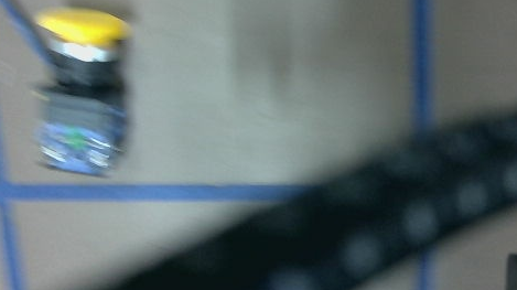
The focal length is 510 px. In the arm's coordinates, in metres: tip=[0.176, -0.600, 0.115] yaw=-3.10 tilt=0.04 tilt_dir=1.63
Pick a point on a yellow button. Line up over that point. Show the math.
Yellow button: pixel (74, 24)
Where the gripper would land: (329, 151)
Offset right in the image ≈ -0.124 m
Offset up in the image ≈ 0.075 m
Image right, in the arm's axes = (cos(yaw), sin(yaw)) = (cos(-3.10), sin(-3.10)) = (-0.999, -0.042)
Image up, in the arm's axes = (-sin(yaw), cos(yaw)) = (0.042, -0.999)
Move = offset right × image right + offset up × image up = -0.124 × (-0.999, -0.042) + 0.075 × (0.042, -0.999) = (0.127, -0.070) m
New position = tip + move = (0.176, -0.600) + (0.127, -0.070) = (0.303, -0.670) m
Distance to move = √(0.127² + (-0.070)²) = 0.145 m
Lined up already (within 0.02 m)? 0.145 ≥ 0.02, so no
